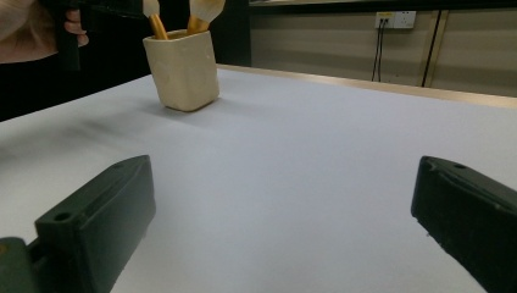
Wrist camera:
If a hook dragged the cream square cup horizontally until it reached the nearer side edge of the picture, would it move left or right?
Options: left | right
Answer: left
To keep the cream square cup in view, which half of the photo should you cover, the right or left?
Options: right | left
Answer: right
